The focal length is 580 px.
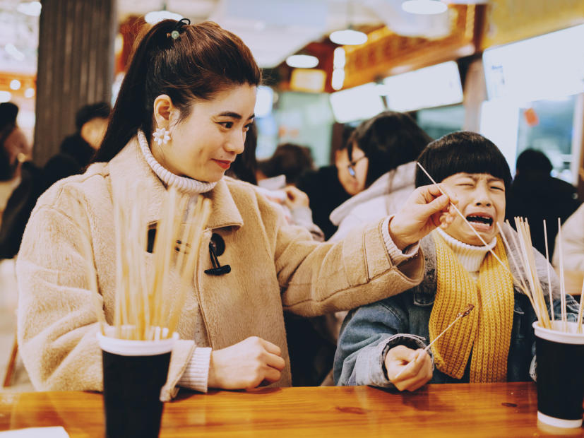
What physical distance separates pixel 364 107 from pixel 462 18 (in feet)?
9.42

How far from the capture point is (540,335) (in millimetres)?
913

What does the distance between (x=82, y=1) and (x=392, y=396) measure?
13.4 feet

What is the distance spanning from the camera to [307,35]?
317 inches

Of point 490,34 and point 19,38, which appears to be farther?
point 19,38

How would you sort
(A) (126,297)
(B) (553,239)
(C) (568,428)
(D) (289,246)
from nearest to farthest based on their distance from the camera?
1. (A) (126,297)
2. (C) (568,428)
3. (D) (289,246)
4. (B) (553,239)

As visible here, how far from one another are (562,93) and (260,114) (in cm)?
627

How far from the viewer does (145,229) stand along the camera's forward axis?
2.61 ft

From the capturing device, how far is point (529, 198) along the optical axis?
347 cm

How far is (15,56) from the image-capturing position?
943 cm

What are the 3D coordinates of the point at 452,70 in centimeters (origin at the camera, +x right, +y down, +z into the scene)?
(176, -163, 644)

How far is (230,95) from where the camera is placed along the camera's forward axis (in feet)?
4.25

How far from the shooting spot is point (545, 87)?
5.10 meters

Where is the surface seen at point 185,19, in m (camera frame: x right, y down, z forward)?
(-0.25, -0.47, 1.36)

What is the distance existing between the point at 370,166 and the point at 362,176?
132 mm

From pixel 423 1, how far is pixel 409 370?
5.25 m

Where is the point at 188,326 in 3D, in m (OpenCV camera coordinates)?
(-0.22, 0.23, 1.25)

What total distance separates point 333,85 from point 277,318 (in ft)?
28.9

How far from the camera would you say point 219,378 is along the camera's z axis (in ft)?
3.36

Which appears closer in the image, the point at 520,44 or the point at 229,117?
the point at 229,117

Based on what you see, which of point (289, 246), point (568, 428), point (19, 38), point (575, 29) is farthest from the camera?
point (19, 38)

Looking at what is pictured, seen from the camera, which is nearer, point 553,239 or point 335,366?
point 335,366

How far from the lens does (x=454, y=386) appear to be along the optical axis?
112 cm
